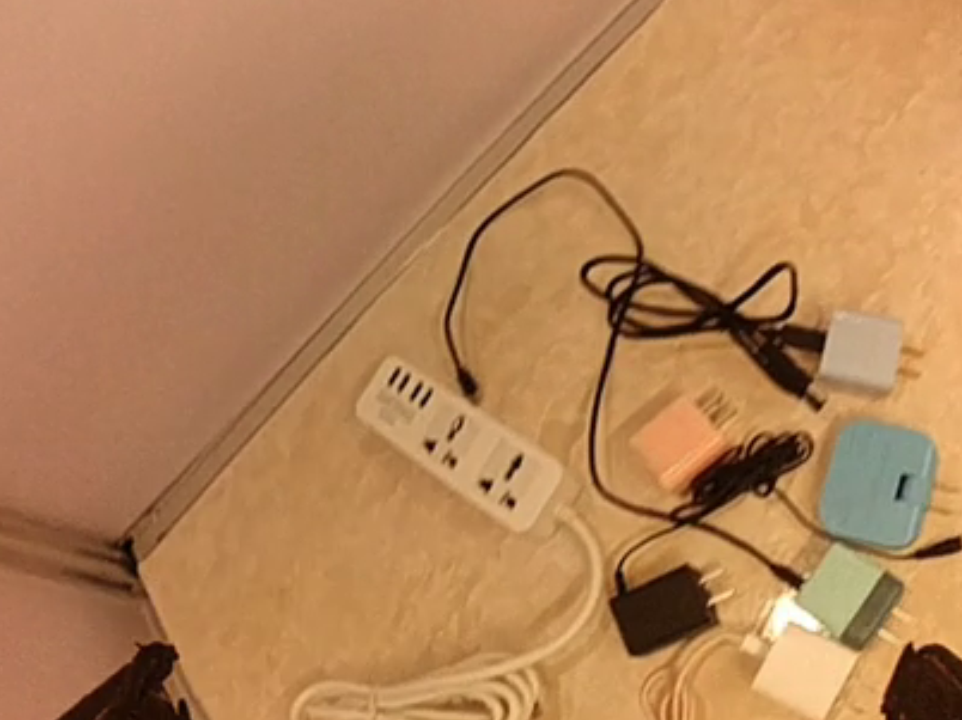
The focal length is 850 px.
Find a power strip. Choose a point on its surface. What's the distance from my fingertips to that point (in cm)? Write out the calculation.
Where the fingertips would meet: at (532, 710), depth ≈ 9.4 cm
Power strip: at (489, 465), depth ≈ 49.7 cm
Forward = object depth − fingertip depth = 49.7 − 9.4 = 40.3 cm
Right of the fingertips ≈ -2.1 cm
Down from the fingertips ≈ 5.2 cm
Total distance = √(forward² + right² + down²) = √(40.3² + (-2.1)² + 5.2²) = 40.7 cm
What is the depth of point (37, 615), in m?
0.537
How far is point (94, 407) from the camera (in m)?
0.566
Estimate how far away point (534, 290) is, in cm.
57.3
